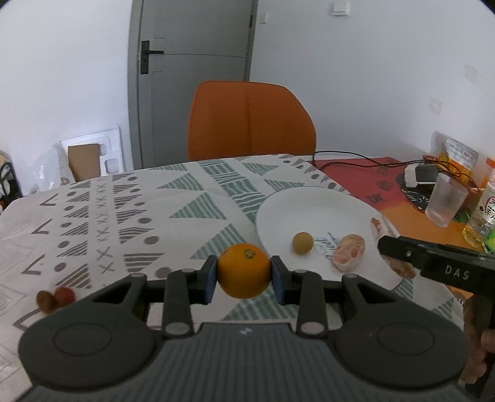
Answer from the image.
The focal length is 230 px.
Please tell me the depth of the small round yellow-brown fruit as seen from the camera. No need to be exact. -> approximately 27 cm
To grasp the small round yellow-brown fruit, what opening width is needed? No need to be exact. -> approximately 3 cm
Q: distance between the patterned tablecloth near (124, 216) and the small orange near (243, 271)? No need to be exact. -> approximately 24 cm
From the camera, how far is the patterned tablecloth? No need to be exact. -> approximately 30 cm
